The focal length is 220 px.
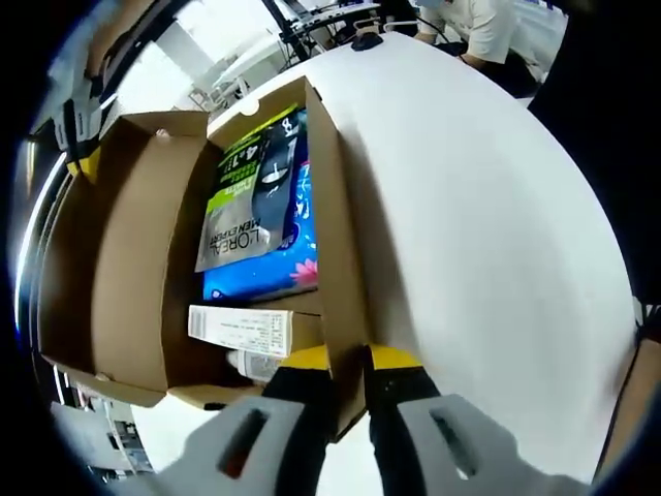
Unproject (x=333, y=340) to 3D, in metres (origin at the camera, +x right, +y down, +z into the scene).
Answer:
(-0.005, 0.038, 0.087)

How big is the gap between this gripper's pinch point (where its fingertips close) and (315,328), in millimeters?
19

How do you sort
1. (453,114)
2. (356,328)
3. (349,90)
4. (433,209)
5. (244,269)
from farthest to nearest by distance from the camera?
(349,90)
(453,114)
(433,209)
(244,269)
(356,328)

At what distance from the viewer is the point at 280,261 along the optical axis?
0.139 metres

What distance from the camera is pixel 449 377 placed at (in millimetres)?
125

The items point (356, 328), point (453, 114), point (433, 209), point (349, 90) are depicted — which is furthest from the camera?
point (349, 90)

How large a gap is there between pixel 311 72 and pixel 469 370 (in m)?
0.607

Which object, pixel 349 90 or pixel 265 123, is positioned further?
pixel 349 90

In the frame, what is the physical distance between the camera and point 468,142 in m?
0.183

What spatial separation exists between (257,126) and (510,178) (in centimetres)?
28.6

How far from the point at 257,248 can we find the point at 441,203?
15.4 cm

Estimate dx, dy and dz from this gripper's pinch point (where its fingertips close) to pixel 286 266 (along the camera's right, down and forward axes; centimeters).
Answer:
(-3.5, -4.0, 1.4)

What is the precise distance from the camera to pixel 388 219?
0.614 ft

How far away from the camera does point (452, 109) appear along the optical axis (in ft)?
0.672

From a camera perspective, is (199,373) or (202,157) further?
(202,157)

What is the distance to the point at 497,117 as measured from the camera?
178mm

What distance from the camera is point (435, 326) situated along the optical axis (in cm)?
14.3

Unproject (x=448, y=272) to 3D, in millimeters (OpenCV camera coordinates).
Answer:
(81, 17, 153)

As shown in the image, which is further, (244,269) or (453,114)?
(453,114)

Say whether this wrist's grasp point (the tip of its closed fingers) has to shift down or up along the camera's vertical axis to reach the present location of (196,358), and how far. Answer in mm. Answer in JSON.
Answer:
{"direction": "down", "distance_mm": 47}

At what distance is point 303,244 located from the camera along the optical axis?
0.136 m

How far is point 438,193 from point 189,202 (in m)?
0.249

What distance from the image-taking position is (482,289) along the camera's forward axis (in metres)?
0.138

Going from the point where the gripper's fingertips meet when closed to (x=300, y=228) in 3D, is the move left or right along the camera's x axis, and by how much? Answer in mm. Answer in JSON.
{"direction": "left", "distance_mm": 26}

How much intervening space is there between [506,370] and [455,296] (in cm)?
7.6

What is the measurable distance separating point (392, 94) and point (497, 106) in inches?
5.96

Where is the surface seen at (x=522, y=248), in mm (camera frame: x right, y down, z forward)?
(146, -1, 133)
